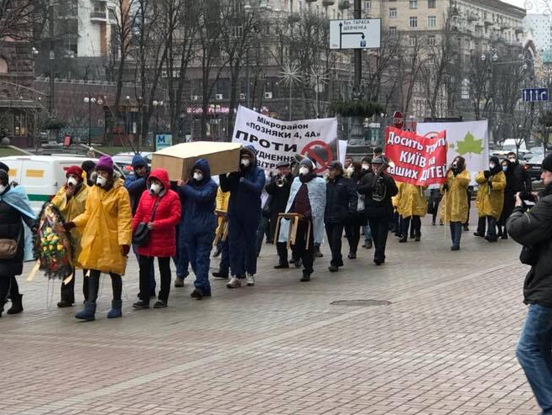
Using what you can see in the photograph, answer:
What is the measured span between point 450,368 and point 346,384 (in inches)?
43.1

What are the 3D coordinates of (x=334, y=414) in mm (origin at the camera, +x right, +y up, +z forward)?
(393, -1396, 8680)

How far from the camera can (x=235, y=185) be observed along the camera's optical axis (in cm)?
1657

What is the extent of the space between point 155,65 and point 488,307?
205ft

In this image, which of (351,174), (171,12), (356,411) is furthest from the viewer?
(171,12)

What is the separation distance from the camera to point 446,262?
20.0m

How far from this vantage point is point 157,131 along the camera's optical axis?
77.4 m

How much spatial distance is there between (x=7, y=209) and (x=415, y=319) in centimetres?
457

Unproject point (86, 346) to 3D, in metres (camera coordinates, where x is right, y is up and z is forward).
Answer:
(-1.76, -1.29, 11.90)

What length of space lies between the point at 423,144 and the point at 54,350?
12532 mm

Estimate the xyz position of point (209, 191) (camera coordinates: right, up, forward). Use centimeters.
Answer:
(-78, 18, 1504)

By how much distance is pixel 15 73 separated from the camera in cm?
7714

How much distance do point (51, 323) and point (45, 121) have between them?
54310 mm

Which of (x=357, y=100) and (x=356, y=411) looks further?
(x=357, y=100)

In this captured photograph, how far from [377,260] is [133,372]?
31.5 feet

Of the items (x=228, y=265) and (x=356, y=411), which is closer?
(x=356, y=411)

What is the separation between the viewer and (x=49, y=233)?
14.1 m

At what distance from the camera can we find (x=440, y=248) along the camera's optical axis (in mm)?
22577

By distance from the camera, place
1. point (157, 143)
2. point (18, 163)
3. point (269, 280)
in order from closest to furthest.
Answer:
point (269, 280)
point (18, 163)
point (157, 143)

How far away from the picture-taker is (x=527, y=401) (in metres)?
9.05

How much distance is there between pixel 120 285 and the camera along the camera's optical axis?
14000 mm

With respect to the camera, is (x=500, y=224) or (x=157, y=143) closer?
(x=500, y=224)

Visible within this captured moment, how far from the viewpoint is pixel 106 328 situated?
516 inches
